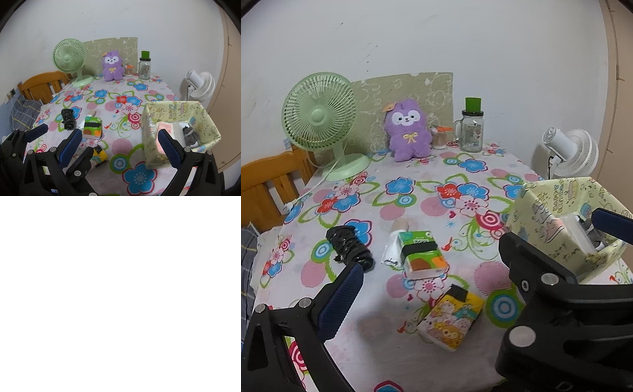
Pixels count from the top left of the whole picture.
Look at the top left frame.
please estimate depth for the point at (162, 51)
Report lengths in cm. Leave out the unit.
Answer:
58.5
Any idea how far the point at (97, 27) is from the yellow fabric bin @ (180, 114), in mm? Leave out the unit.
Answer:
719
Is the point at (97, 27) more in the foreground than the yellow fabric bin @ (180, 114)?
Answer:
Nope.
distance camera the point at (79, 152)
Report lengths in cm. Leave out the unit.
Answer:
22.9
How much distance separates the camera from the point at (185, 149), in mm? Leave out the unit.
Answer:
62
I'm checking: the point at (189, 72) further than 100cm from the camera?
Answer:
Nope.
